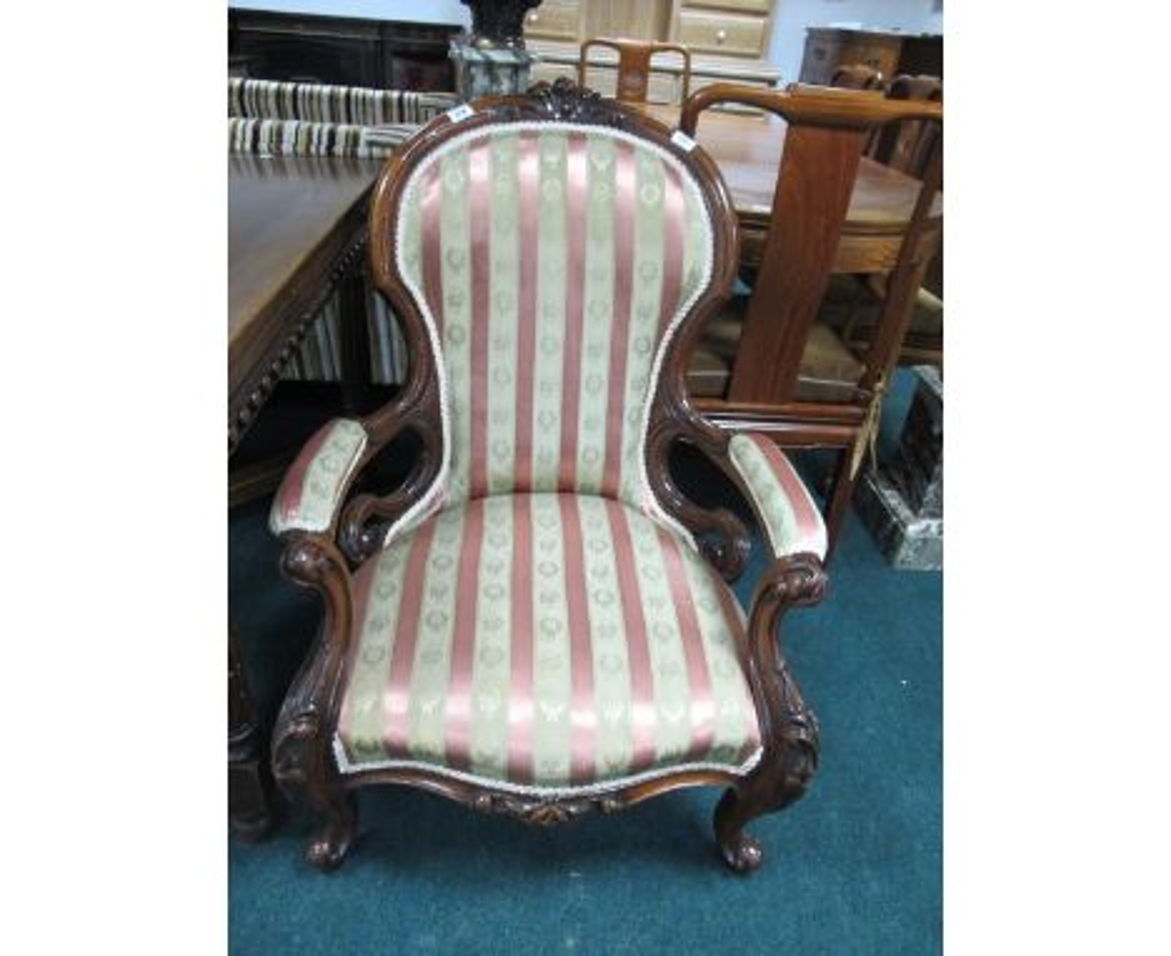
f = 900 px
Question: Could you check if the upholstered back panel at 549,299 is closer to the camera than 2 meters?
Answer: yes

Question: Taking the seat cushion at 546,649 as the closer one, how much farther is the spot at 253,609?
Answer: 0.62 meters, approximately.

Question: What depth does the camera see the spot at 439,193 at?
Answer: I'd estimate 1.24 meters.

